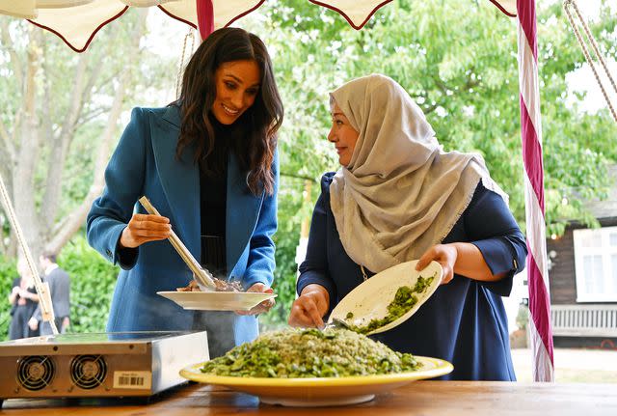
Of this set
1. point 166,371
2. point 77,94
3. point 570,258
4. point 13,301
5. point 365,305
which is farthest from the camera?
point 570,258

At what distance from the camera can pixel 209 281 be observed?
1.83 m

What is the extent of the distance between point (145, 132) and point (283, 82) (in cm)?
599

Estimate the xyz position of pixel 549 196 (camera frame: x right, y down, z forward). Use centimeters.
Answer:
(285, -14, 851)

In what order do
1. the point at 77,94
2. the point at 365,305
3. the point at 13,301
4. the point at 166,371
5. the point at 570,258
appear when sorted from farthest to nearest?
1. the point at 570,258
2. the point at 77,94
3. the point at 13,301
4. the point at 365,305
5. the point at 166,371

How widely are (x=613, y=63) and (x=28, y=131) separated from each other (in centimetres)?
792

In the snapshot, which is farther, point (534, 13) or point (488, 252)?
point (534, 13)

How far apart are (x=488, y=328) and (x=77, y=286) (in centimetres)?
885

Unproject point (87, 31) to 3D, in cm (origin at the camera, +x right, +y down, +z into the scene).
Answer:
(-92, -73, 298)

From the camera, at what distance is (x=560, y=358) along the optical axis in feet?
34.6

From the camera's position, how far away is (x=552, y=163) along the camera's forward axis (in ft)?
28.1

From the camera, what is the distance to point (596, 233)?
40.4ft

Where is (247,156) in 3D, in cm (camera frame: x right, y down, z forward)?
(-19, -16, 219)

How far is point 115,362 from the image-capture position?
50.6 inches

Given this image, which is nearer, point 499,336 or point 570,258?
point 499,336

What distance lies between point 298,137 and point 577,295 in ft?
22.5

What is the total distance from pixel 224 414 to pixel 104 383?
0.25m

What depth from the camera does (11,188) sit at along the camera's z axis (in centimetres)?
1074

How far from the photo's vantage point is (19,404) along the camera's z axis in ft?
4.40

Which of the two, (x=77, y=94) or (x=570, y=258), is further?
(x=570, y=258)

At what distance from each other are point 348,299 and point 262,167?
57 centimetres

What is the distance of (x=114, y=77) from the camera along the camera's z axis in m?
10.4

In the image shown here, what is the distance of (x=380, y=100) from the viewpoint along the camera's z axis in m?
1.97
